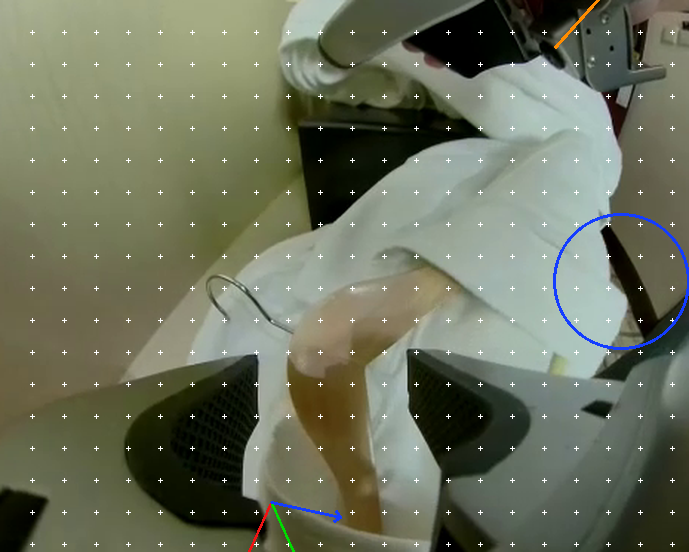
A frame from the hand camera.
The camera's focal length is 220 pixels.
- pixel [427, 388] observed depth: 7.8 centimeters
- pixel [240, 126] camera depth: 30.9 centimeters
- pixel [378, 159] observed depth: 25.4 centimeters
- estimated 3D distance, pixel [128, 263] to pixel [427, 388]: 33.5 centimeters
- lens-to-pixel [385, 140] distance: 23.4 centimeters
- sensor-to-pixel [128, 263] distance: 21.5 centimeters
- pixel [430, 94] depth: 22.4 centimeters
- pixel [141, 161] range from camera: 18.5 centimeters
